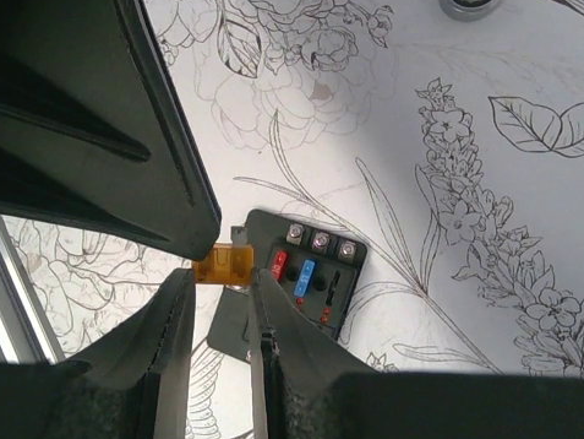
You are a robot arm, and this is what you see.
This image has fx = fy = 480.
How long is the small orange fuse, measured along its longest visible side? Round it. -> 2cm
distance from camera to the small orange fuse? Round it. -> 14cm
